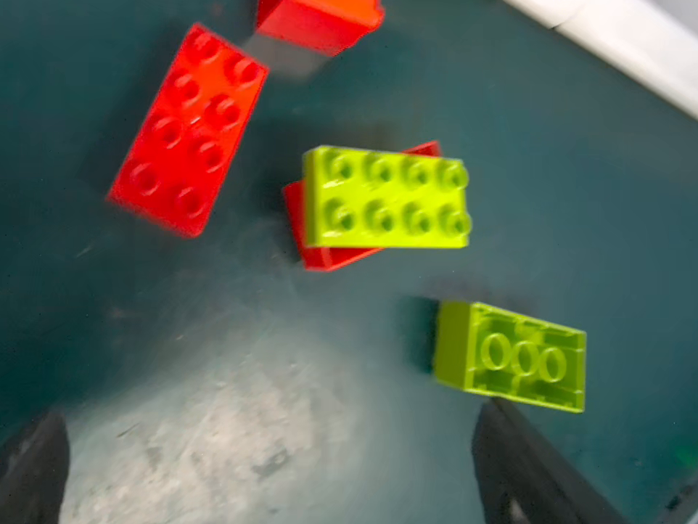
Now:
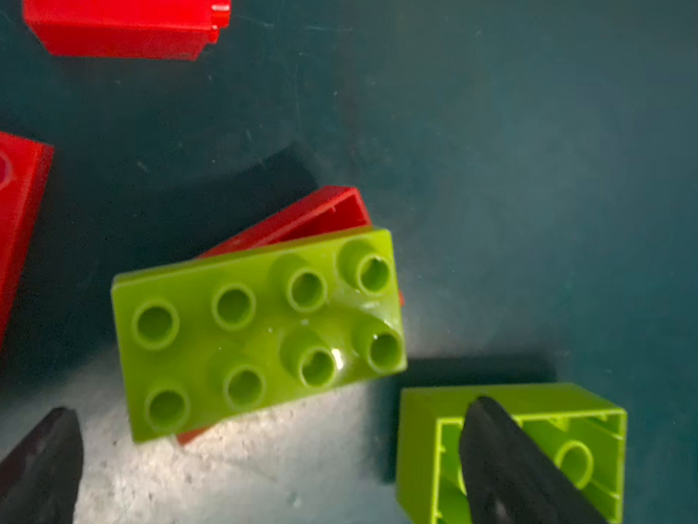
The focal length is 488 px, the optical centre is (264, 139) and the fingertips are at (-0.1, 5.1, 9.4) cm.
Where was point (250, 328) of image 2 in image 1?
[388, 192]
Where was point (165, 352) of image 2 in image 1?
[343, 190]
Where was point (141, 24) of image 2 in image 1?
[339, 11]
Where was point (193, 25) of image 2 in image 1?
[363, 20]
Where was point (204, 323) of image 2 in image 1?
[365, 181]
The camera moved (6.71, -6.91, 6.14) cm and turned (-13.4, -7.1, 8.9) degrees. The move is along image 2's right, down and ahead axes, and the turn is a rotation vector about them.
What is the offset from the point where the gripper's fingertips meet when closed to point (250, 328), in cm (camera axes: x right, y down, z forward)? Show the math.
Match in image 1: (388, 192)
Lens distortion: small
With the camera's turn undone = (388, 192) rotated by (13.4, 7.1, -8.9) degrees = (454, 52)
Disparity in y = 52 - 328 = -276 px
Pixels from centre = 52 - 139 = -87 px
Depth = (focal length * move down - pixels from centre * move ahead) / disparity = (488 * (-6.91) - (-87) * 6.14) / (-276) = (-3372.08 - (-534.18)) / (-276) = -2837.9 / (-276) = 10.3 cm
Right of the camera: about -0.3 cm
Down from the camera: about 3.7 cm
From the fingertips = (right, down, depth) - fingertips = (-0.3, 3.7, 10.3) - (-0.1, 5.1, 9.4) = (-0.2, -1.4, 0.9) cm
Between the fingers? maybe
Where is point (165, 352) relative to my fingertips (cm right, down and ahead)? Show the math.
Match in image 1: (343, 190)
Lens distortion: small
With the camera's turn undone = (343, 190) rotated by (13.4, 7.1, -8.9) degrees = (406, 57)
Disparity in y = 57 - 352 = -295 px
Pixels from centre = 57 - 139 = -82 px
Depth = (focal length * move down - pixels from centre * move ahead) / disparity = (488 * (-6.91) - (-82) * 6.14) / (-295) = (-3372.08 - (-503.48)) / (-295) = -2868.6 / (-295) = 9.7 cm
Right of the camera: about -2.0 cm
Down from the camera: about 3.9 cm
From the fingertips = (right, down, depth) - fingertips = (-2.0, 3.9, 9.7) - (-0.1, 5.1, 9.4) = (-1.9, -1.2, 0.3) cm
Between the fingers? maybe
